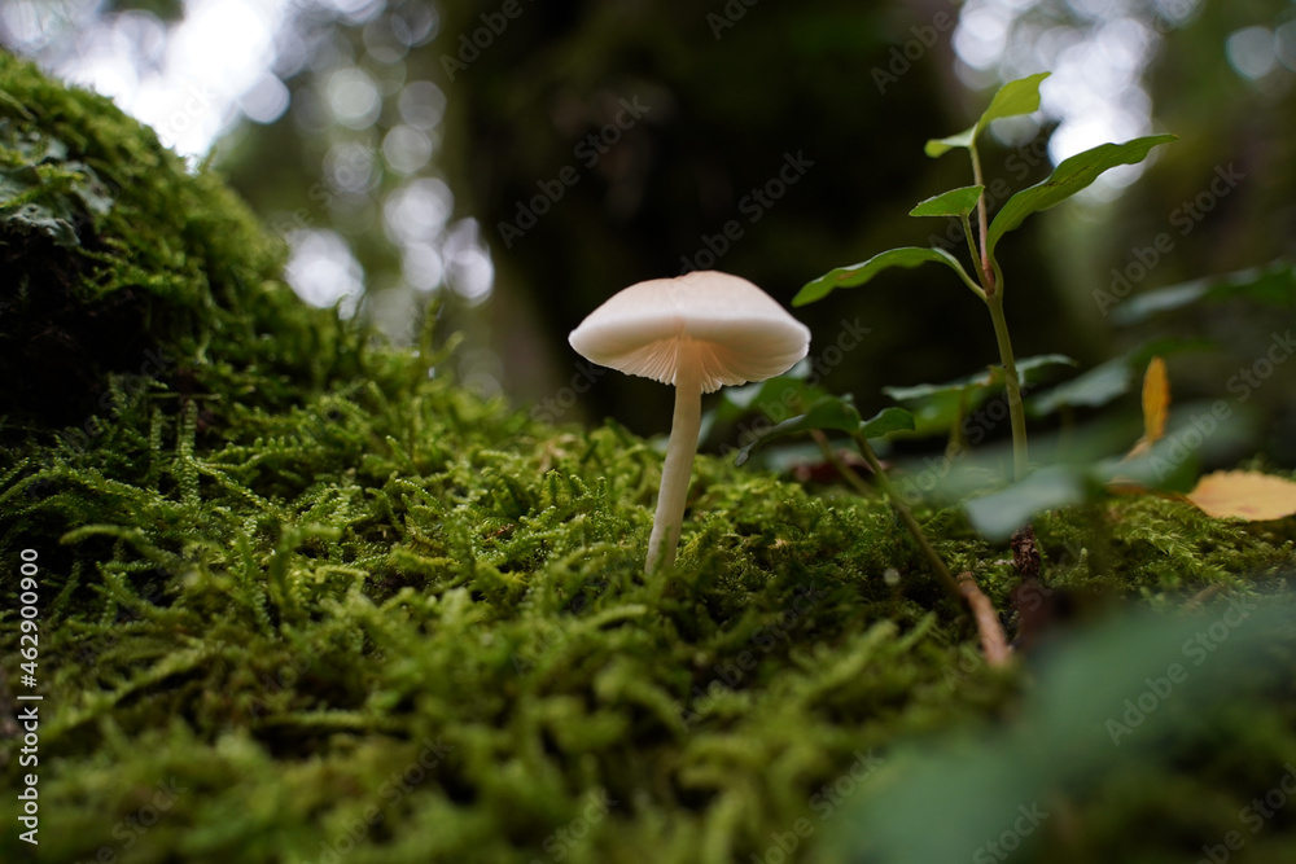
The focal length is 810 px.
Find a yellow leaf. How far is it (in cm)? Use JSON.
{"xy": [1154, 406], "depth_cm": 18.5}
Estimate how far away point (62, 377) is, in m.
0.157
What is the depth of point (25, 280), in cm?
15.3
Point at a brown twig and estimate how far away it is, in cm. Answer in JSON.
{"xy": [931, 555], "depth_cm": 13.4}
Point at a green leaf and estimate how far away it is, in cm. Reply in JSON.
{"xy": [1068, 181], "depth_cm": 13.2}
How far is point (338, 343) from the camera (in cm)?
20.7
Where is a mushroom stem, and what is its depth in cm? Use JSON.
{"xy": [675, 466], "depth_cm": 14.2}
